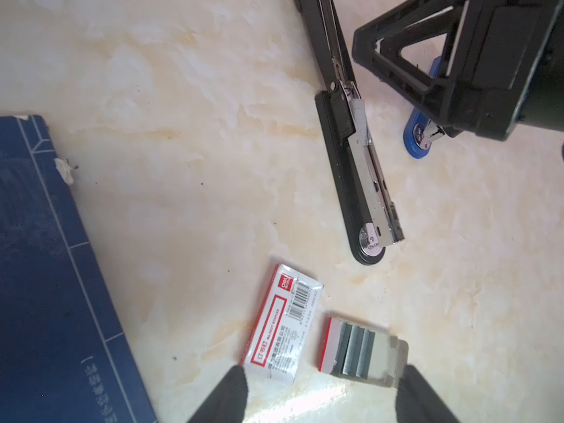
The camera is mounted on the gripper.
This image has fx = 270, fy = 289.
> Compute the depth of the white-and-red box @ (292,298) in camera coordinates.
194 millimeters.
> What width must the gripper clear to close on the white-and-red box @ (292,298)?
38 millimeters.
